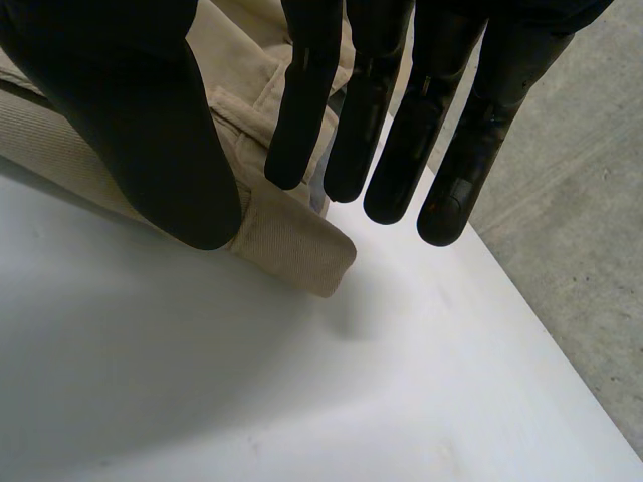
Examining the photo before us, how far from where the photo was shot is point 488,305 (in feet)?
1.064

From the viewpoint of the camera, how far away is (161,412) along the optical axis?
88 millimetres

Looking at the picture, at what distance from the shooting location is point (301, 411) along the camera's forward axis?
11.5 centimetres

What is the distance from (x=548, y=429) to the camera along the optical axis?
24.3cm

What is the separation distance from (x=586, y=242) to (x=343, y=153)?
41.6cm

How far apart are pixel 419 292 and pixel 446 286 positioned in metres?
0.052

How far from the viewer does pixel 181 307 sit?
108 mm

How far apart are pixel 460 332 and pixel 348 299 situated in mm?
103

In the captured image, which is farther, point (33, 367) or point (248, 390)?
point (248, 390)

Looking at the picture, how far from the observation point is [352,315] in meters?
0.164

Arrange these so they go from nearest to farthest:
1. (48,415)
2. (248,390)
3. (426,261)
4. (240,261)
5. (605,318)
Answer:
(48,415) → (248,390) → (240,261) → (426,261) → (605,318)

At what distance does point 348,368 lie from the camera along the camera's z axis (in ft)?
0.464

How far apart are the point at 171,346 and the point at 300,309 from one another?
0.177ft

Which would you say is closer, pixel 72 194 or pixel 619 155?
pixel 72 194

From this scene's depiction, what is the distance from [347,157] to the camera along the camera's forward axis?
13.1cm

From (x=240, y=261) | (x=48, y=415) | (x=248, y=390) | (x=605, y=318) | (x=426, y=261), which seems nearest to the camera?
(x=48, y=415)

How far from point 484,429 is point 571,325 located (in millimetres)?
315

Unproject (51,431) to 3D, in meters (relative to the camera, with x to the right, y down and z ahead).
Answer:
(-0.050, 0.036, 0.073)

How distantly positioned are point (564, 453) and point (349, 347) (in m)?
0.186

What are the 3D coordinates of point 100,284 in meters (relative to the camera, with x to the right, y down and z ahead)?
(-0.054, 0.012, 0.097)

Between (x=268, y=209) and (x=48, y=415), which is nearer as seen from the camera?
(x=48, y=415)

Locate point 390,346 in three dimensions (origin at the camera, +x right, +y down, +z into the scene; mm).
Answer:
(31, 47, 169)

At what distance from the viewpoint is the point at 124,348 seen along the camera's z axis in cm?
9.1
